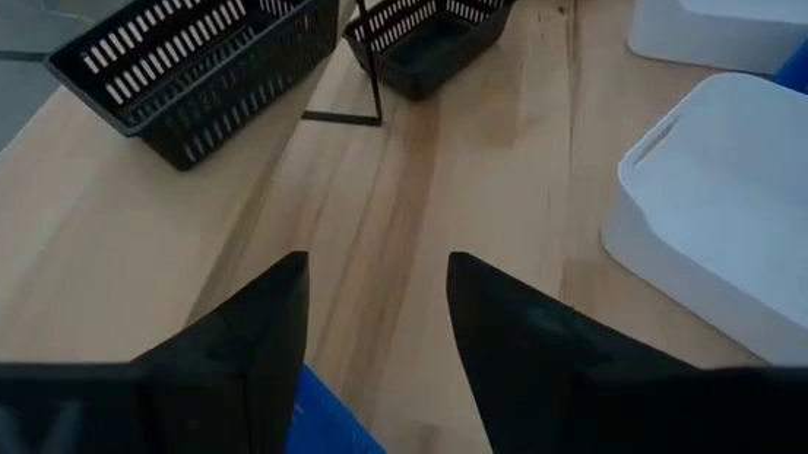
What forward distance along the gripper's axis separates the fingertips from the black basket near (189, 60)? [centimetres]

The black basket near (189, 60) is 26.6 cm ahead.

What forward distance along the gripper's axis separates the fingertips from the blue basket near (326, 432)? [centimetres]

The blue basket near (326, 432) is 13.1 cm ahead.

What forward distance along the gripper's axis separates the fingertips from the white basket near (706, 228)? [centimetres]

The white basket near (706, 228) is 22.2 cm ahead.

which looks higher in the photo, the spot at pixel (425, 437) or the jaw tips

In the photo, the jaw tips appear higher than the spot at pixel (425, 437).

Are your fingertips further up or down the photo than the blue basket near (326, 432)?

In the photo, the fingertips appear further up.

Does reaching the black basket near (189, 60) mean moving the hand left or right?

The answer is left.

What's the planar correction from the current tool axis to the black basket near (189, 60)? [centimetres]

The gripper should go 12.6 cm to the left and 3.1 cm up.

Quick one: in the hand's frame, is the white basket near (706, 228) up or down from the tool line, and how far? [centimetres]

The gripper's vertical error to the white basket near (706, 228), expressed in its own frame, is 8.5 cm down.

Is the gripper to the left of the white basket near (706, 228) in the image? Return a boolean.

True

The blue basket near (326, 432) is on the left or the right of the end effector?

Left, judging by the image.

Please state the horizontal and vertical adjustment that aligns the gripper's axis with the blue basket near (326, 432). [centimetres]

The alignment correction needed for the blue basket near (326, 432) in the end effector's frame is 2.1 cm to the left and 18.6 cm down.

